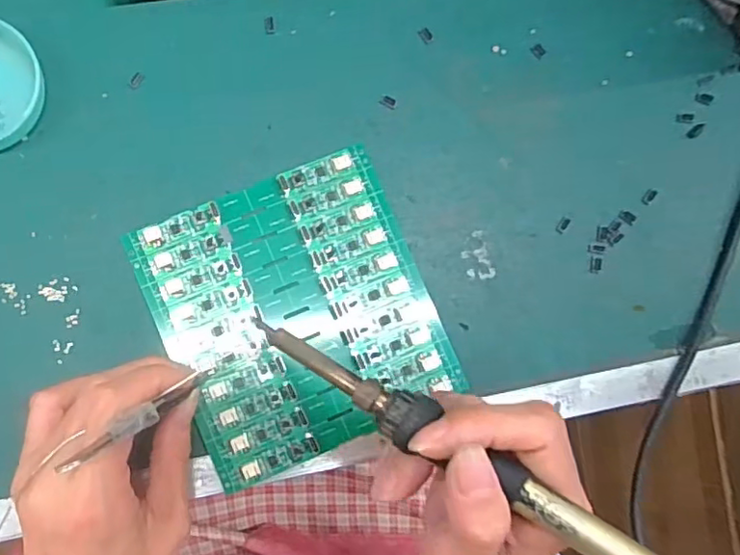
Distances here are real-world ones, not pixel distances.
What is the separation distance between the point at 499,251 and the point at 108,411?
22.0cm

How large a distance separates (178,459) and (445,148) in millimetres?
213

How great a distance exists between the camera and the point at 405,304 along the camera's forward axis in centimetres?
32.1

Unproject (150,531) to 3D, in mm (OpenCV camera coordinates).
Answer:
(-93, 107, 234)

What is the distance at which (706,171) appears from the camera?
0.38m

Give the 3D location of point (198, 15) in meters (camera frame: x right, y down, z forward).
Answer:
(-0.092, -0.135, 0.314)

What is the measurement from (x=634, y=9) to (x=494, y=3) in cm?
7.9

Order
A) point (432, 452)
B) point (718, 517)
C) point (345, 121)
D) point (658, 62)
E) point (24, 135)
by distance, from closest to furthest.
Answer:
point (432, 452) → point (24, 135) → point (345, 121) → point (658, 62) → point (718, 517)

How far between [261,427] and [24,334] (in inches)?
4.95

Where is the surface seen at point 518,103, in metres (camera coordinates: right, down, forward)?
(0.074, -0.092, 0.357)

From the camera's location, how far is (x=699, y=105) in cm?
38.6

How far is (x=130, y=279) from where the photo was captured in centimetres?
28.7

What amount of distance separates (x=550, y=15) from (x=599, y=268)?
0.14m

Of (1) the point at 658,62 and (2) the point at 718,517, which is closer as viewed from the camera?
(1) the point at 658,62

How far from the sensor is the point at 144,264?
28.9 centimetres

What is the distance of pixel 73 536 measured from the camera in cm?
20.4

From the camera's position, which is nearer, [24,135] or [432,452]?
[432,452]

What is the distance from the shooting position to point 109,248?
28.7 centimetres

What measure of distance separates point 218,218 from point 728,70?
0.976ft

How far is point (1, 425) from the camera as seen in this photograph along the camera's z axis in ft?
0.86

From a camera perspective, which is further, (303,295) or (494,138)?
(494,138)

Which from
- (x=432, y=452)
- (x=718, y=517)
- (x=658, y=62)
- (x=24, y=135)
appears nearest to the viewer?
(x=432, y=452)

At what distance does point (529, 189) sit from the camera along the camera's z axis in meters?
0.35
